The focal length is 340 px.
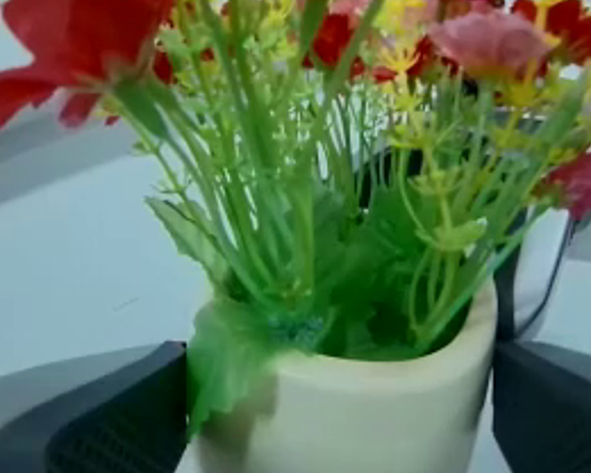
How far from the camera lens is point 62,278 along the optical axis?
785mm

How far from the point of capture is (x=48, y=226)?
76.5cm

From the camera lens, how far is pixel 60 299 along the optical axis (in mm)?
786

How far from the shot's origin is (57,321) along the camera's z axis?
787mm

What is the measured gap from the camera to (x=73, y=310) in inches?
31.49

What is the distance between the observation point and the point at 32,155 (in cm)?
73.3

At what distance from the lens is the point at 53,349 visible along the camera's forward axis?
0.786 meters
